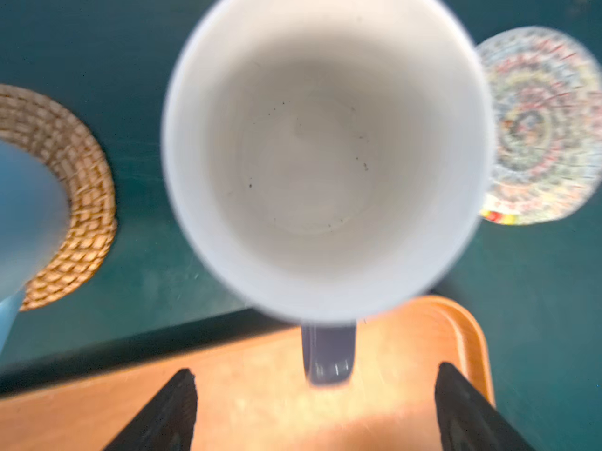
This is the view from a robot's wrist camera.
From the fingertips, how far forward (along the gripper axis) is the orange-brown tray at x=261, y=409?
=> It's 1.8 in.
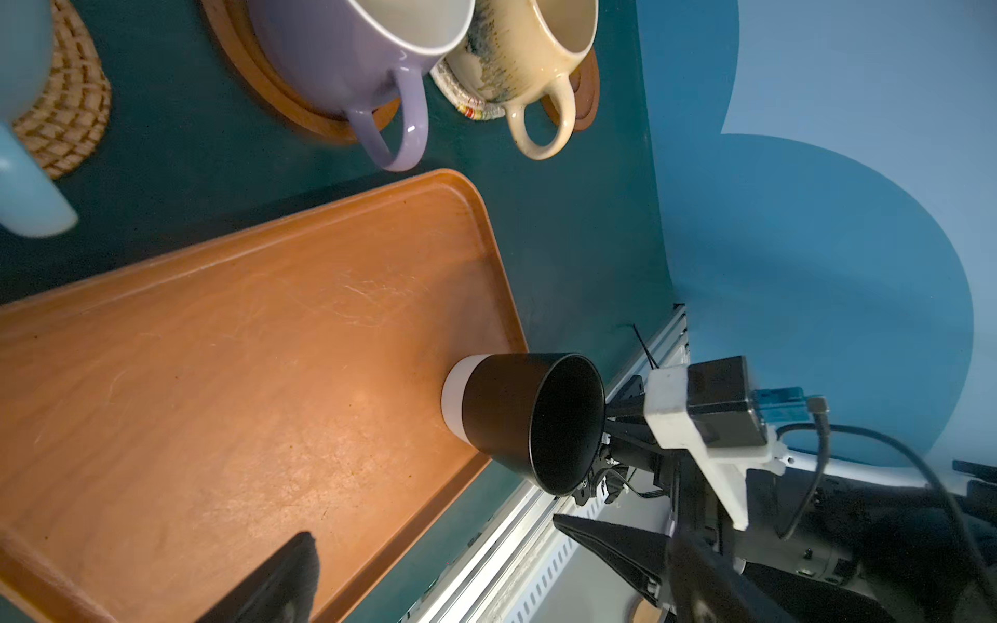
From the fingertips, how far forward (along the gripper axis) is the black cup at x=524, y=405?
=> It's 4.4 in.
